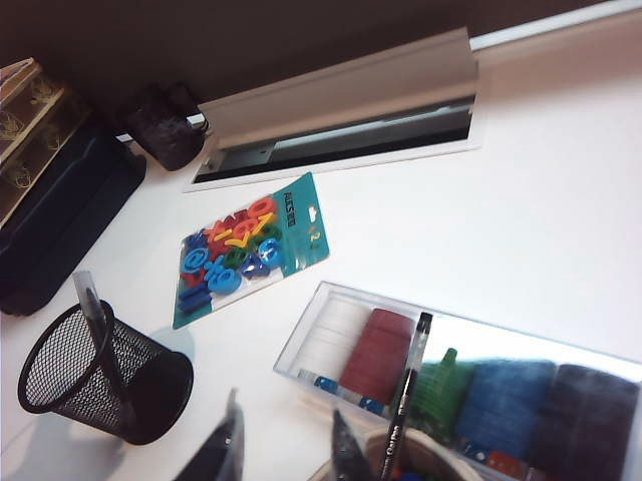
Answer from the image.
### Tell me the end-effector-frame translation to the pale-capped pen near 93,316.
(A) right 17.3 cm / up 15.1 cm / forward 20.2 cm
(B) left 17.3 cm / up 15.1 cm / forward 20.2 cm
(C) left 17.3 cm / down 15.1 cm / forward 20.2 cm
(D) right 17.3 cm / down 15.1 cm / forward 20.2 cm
C

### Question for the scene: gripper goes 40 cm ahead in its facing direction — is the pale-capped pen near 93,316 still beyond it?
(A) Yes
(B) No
B

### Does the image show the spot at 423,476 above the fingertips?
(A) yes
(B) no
B

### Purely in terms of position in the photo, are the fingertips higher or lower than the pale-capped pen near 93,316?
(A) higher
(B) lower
B

